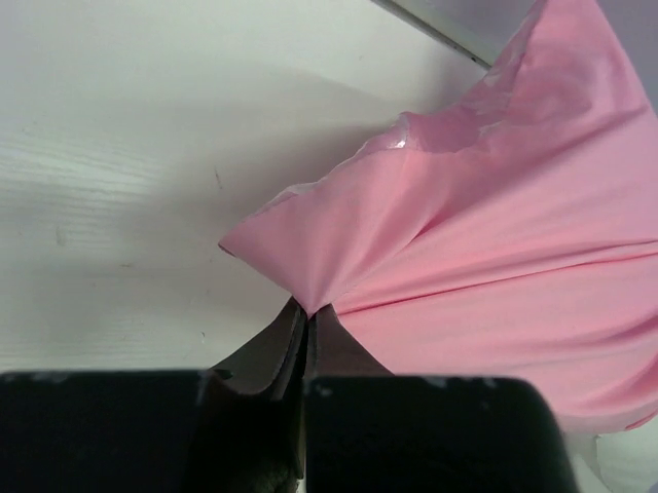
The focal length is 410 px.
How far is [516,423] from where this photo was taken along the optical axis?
0.030m

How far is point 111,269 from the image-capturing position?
24.9 centimetres

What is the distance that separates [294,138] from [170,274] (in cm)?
14.0

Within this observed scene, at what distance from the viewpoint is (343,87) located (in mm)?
344

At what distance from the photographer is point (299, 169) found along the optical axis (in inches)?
12.67

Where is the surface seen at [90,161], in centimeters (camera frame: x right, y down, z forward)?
(-14.0, -5.4, 23.7)

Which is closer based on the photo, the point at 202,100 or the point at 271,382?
the point at 271,382

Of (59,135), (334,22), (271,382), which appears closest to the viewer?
(271,382)

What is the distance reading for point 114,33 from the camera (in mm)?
240

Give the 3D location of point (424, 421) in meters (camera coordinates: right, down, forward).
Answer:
(0.007, 0.013, 0.030)

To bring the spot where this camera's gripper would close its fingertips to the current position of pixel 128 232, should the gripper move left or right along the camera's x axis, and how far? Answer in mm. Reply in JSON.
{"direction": "left", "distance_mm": 120}

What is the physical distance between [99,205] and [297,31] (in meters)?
0.200

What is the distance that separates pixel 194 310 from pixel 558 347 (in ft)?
0.892

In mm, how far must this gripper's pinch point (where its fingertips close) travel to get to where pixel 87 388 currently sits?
118

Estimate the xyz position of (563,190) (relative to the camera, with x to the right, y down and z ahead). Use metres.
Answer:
(0.166, -0.043, 0.279)

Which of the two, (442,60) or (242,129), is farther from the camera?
(442,60)

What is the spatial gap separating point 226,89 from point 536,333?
0.938 feet

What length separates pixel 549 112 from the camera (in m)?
0.293

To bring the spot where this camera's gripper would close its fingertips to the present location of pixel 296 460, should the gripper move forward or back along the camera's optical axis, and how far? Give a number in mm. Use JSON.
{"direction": "back", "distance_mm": 88}

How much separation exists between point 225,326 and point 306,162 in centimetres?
14.2

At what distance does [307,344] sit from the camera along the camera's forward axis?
9.9 centimetres

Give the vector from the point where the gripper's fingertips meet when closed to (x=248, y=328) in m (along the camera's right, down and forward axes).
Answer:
(-0.054, 0.040, 0.157)

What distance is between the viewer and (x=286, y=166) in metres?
0.315

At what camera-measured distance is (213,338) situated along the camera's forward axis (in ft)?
0.956

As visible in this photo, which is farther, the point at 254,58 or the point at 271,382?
the point at 254,58

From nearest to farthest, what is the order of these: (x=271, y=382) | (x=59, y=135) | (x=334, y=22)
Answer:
(x=271, y=382) → (x=59, y=135) → (x=334, y=22)
